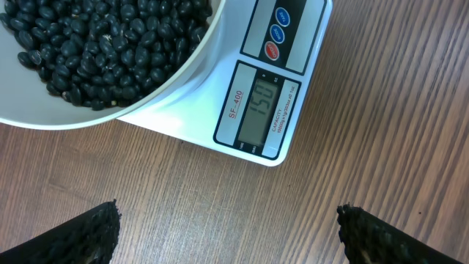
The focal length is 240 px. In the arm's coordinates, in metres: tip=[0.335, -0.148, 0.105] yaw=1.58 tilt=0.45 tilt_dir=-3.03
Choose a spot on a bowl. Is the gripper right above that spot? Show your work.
Bowl: pixel (34, 110)
Spot straight below the gripper: (240, 170)
Error right in the picture ≈ -0.111 m
Error up in the picture ≈ 0.045 m
Picture right, in the arm's axes = (cos(yaw), sin(yaw)) = (cos(1.58), sin(1.58)) = (-0.009, 1.000)
Picture up, in the arm's axes = (-sin(yaw), cos(yaw)) = (-1.000, -0.009)
Move = error right × picture right + error up × picture up = -0.111 × (-0.009, 1.000) + 0.045 × (-1.000, -0.009) = (-0.044, -0.111) m
Goal = tip + move = (0.335, -0.148) + (-0.044, -0.111) = (0.291, -0.259) m
Distance to move = √((-0.044)² + (-0.111)²) = 0.119 m
Lined up (within 0.02 m)? 0.119 ≥ 0.02, so no
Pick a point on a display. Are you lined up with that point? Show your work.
Display: pixel (258, 117)
Spot straight below the gripper: (240, 170)
Error right in the picture ≈ 0.014 m
Error up in the picture ≈ 0.046 m
Picture right, in the arm's axes = (cos(yaw), sin(yaw)) = (cos(1.58), sin(1.58)) = (-0.009, 1.000)
Picture up, in the arm's axes = (-sin(yaw), cos(yaw)) = (-1.000, -0.009)
Move = error right × picture right + error up × picture up = 0.014 × (-0.009, 1.000) + 0.046 × (-1.000, -0.009) = (-0.046, 0.014) m
Goal = tip + move = (0.335, -0.148) + (-0.046, 0.014) = (0.289, -0.134) m
Distance to move = √((-0.046)² + 0.014²) = 0.048 m
Lined up (within 0.02 m)? 0.048 ≥ 0.02, so no
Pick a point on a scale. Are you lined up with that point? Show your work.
Scale: pixel (230, 112)
Spot straight below the gripper: (240, 170)
Error right in the picture ≈ -0.009 m
Error up in the picture ≈ 0.049 m
Picture right, in the arm's axes = (cos(yaw), sin(yaw)) = (cos(1.58), sin(1.58)) = (-0.009, 1.000)
Picture up, in the arm's axes = (-sin(yaw), cos(yaw)) = (-1.000, -0.009)
Move = error right × picture right + error up × picture up = -0.009 × (-0.009, 1.000) + 0.049 × (-1.000, -0.009) = (-0.049, -0.009) m
Goal = tip + move = (0.335, -0.148) + (-0.049, -0.009) = (0.286, -0.157) m
Distance to move = √((-0.049)² + (-0.009)²) = 0.050 m
Lined up (within 0.02 m)? 0.050 ≥ 0.02, so no
